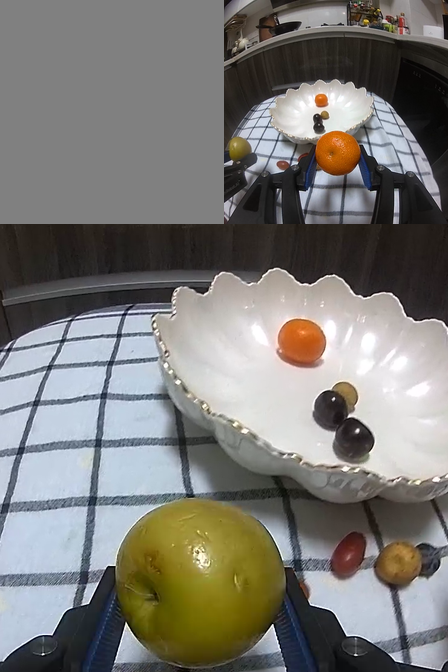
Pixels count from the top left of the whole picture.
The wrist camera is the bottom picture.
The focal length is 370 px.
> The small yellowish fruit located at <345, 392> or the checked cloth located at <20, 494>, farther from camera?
The small yellowish fruit
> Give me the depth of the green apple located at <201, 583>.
78 mm
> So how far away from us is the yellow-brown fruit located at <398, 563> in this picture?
188 mm
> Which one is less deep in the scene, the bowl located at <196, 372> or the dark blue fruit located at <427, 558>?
The dark blue fruit
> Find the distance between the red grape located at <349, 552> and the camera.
198 mm
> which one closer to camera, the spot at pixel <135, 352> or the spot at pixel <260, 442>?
The spot at pixel <260, 442>
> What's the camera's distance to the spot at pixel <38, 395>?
291 mm
